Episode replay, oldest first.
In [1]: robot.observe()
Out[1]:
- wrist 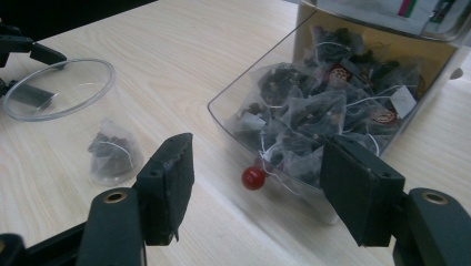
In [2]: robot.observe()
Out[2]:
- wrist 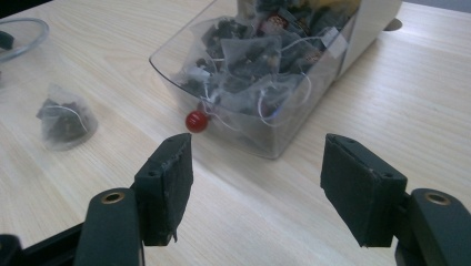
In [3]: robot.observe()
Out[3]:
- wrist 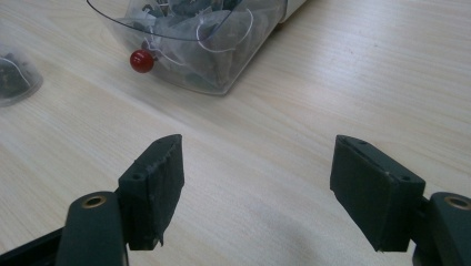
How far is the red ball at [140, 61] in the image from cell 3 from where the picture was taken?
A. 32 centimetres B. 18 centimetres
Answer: B
